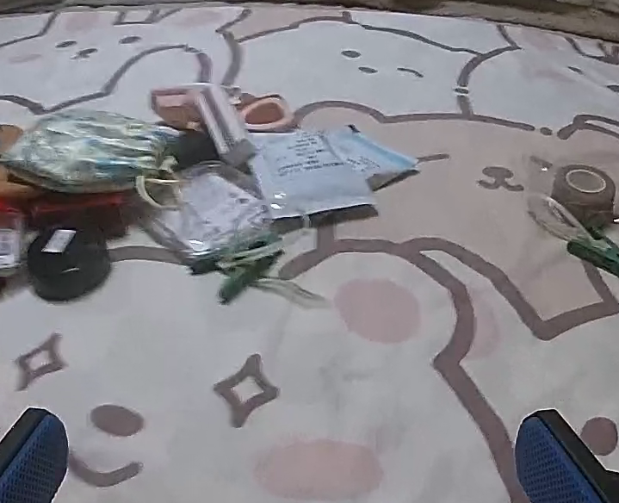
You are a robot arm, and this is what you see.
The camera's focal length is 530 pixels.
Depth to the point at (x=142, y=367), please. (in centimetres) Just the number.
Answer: 23
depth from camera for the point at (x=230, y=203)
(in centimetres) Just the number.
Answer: 32
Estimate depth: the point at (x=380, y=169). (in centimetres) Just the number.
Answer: 36
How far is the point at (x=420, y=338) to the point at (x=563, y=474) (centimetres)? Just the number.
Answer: 17
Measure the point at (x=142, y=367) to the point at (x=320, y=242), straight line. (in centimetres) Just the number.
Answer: 13
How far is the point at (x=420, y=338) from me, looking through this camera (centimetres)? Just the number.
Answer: 25
